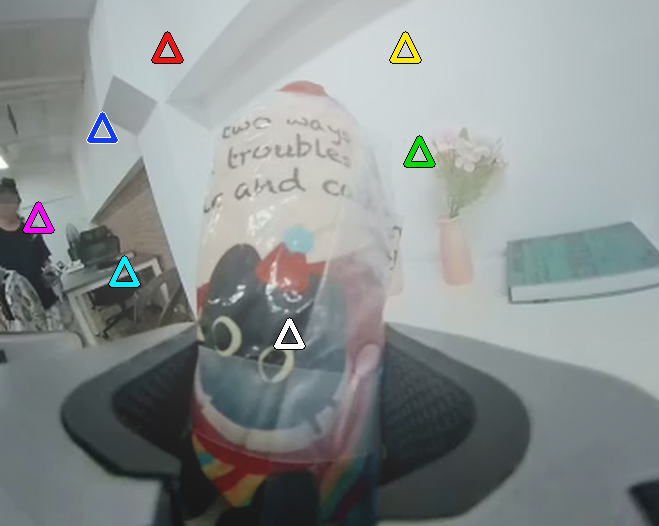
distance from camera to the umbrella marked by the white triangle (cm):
5.7
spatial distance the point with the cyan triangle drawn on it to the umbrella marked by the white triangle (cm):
237.6
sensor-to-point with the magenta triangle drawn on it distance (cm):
344.9
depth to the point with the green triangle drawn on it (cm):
54.9
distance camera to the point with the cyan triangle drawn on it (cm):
180.7
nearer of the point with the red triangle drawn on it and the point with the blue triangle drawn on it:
point with the red triangle drawn on it
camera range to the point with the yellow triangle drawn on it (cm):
44.7
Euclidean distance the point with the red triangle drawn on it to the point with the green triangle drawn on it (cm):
94.6
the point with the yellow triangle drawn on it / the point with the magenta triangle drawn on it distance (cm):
656.5
